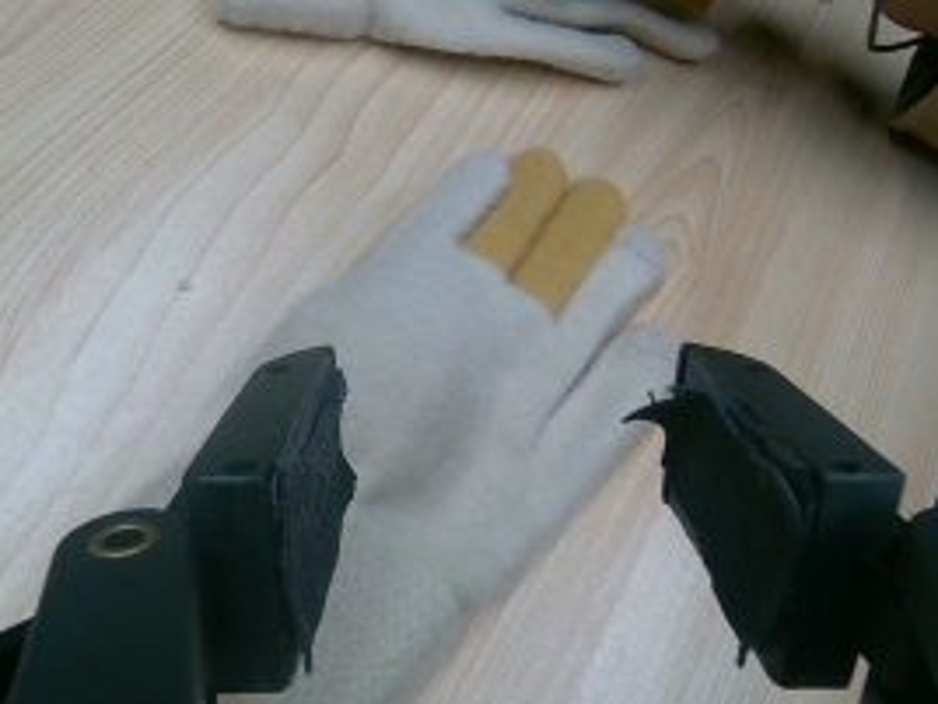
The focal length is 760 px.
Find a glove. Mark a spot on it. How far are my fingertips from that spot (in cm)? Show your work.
Where the fingertips would meet: pixel (524, 463), depth ≈ 11.2 cm
Glove: pixel (498, 380), depth ≈ 21.7 cm
Ahead = object depth - fingertip depth = 21.7 - 11.2 = 10.5 cm
Right of the fingertips ≈ 0.3 cm
Down from the fingertips ≈ -1.8 cm
Total distance = sqrt(ahead^2 + right^2 + down^2) = sqrt(10.5^2 + 0.3^2 + (-1.8)^2) = 10.7 cm
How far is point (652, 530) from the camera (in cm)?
21.7
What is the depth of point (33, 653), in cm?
6.0
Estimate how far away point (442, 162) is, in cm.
26.0
